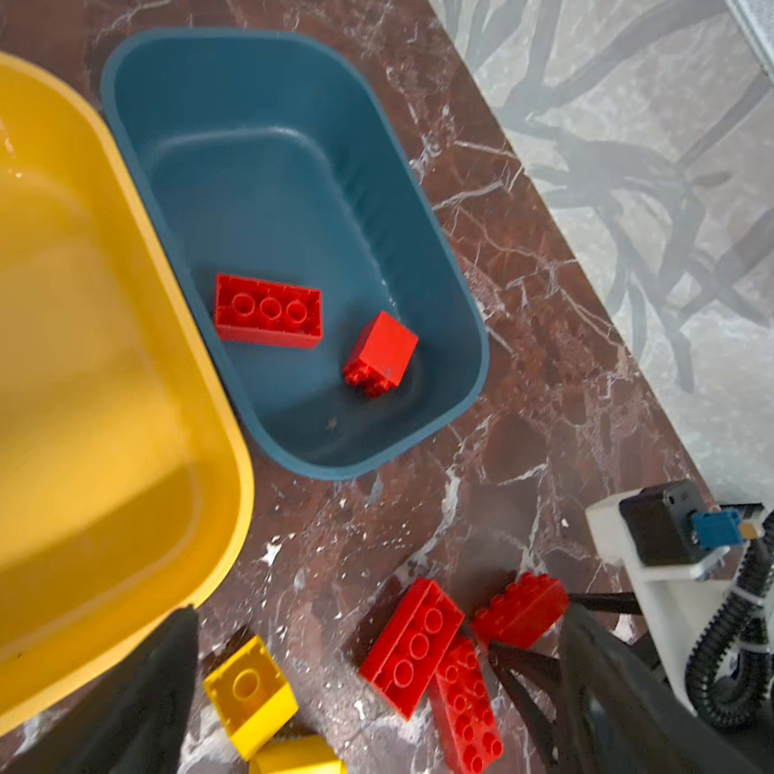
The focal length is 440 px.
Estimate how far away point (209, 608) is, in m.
0.23
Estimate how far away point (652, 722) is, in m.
0.06
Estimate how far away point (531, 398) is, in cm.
37.9
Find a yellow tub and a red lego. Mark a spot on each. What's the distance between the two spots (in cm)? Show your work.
Yellow tub: at (8, 469), depth ≈ 20.6 cm
Red lego: at (421, 630), depth ≈ 26.2 cm
Difference across the image ≈ 22.5 cm
Depth difference = 26.2 − 20.6 = 5.6 cm
Total distance = √(difference across the image² + depth difference²) = √(22.5² + 5.6²) = 23.2 cm
